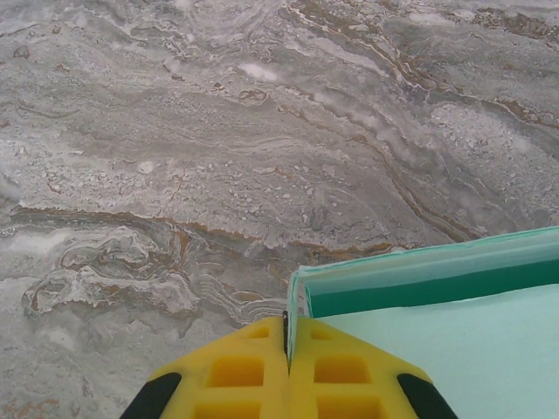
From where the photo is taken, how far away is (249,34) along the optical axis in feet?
0.946

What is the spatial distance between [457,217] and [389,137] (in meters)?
0.072

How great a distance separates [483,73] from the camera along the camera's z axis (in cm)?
26.6

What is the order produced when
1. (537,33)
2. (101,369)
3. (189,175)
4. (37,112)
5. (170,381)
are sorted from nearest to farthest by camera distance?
(170,381)
(101,369)
(189,175)
(37,112)
(537,33)

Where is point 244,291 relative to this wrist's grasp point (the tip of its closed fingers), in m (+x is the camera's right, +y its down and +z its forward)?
(-0.024, 0.013, 0.108)

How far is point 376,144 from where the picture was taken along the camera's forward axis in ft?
0.791

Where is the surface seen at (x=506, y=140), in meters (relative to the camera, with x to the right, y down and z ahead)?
(0.158, -0.049, 0.240)

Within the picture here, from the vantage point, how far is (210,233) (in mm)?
216

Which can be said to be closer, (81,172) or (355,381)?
(355,381)

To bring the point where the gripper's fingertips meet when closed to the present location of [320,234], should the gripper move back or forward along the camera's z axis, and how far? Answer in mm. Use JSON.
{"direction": "forward", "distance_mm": 122}

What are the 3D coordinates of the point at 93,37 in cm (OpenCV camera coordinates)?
(-16.3, -14.8, 29.1)

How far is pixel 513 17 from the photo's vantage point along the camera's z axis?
0.291m

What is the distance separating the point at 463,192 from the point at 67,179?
268 mm

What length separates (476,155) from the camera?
0.774ft

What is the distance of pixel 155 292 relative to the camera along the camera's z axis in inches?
7.94

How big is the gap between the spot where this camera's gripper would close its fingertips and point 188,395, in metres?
0.040

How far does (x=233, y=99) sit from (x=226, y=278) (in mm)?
136

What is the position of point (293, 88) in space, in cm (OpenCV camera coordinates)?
(0.8, -9.3, 26.3)

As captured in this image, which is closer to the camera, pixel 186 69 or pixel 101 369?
pixel 101 369

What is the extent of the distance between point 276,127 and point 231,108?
0.038 meters

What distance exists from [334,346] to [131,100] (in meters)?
0.254

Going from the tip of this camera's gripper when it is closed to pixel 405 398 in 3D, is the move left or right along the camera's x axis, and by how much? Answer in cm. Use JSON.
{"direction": "right", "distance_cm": 1.9}

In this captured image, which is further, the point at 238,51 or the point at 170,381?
the point at 238,51

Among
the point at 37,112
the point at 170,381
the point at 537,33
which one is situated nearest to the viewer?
the point at 170,381

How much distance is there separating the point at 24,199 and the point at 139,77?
4.84 inches

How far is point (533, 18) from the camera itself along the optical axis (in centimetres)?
29.0

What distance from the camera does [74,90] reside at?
267 mm
